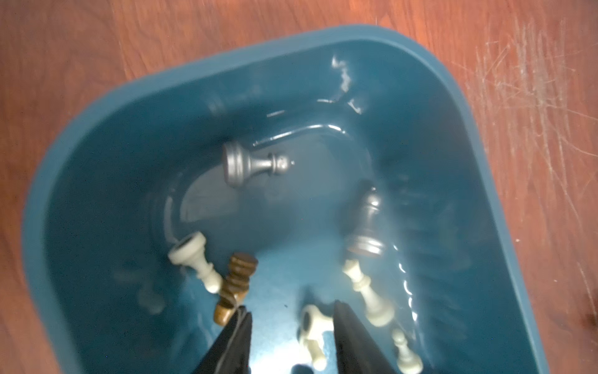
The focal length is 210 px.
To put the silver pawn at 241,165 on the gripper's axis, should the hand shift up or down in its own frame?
up
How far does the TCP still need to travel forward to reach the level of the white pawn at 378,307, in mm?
32 mm
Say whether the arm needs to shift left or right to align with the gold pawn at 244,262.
left
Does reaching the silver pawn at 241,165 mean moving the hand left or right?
left
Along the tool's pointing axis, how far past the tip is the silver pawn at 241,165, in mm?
52 mm
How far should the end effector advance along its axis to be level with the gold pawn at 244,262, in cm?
3.3 cm
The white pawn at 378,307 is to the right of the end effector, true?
yep
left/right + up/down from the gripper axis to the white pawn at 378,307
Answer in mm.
57 mm right / 46 mm down
